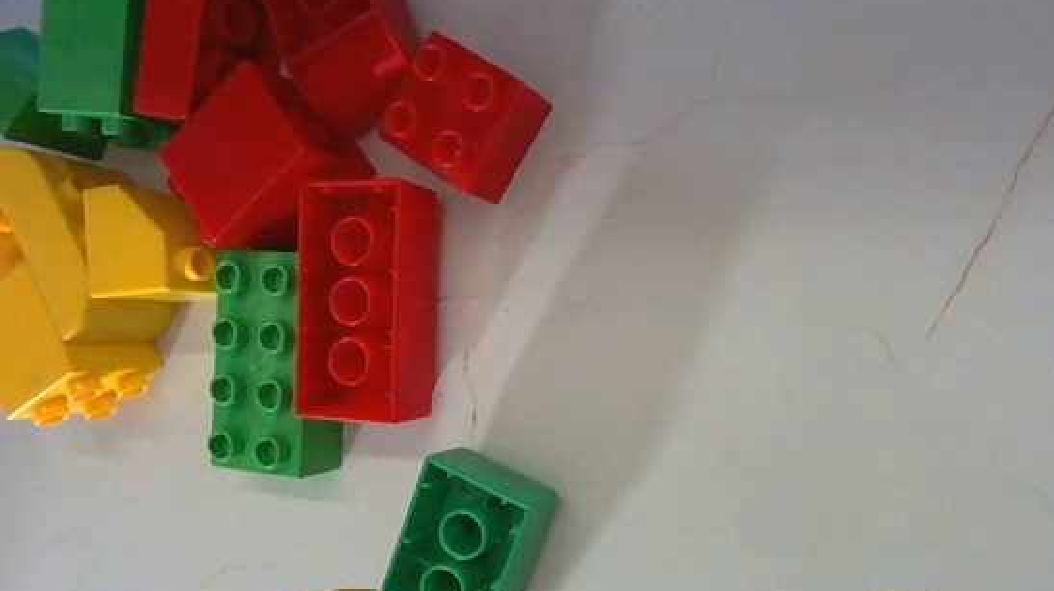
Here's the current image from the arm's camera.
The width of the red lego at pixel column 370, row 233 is 36 millimeters.
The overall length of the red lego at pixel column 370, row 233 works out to 63 millimeters.
